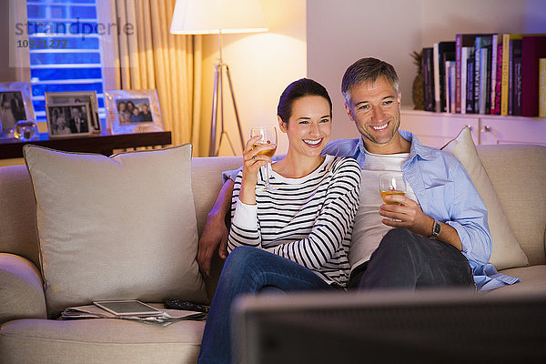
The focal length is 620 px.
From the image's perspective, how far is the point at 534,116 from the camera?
2967 mm

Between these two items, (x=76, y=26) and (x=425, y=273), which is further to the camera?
(x=76, y=26)

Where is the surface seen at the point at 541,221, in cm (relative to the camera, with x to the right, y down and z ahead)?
(102, 15, 232)

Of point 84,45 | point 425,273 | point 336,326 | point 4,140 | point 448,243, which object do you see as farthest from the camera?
point 84,45

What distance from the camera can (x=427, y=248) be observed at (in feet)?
5.25

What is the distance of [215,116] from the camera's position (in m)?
3.96

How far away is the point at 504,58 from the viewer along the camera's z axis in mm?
3053

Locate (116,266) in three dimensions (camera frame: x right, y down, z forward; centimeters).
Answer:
(-49, 26, 194)

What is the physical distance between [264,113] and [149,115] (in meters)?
0.74

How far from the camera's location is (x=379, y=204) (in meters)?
2.02

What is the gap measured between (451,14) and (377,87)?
1998 millimetres

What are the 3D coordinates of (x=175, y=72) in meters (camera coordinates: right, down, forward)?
(-0.69, -0.77, 4.32)

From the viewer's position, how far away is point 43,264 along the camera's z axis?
1.93m

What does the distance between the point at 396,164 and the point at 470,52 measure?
1429mm

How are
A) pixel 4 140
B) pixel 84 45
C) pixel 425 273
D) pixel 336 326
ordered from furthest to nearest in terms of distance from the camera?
pixel 84 45, pixel 4 140, pixel 425 273, pixel 336 326

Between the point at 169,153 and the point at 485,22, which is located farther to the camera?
the point at 485,22

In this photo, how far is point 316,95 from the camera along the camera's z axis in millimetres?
2014

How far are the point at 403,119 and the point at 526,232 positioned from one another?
4.97ft

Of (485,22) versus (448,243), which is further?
(485,22)

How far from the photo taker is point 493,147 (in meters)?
2.43

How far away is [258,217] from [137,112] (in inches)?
85.6

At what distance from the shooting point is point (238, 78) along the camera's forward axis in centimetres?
420

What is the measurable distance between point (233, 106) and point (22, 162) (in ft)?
4.53
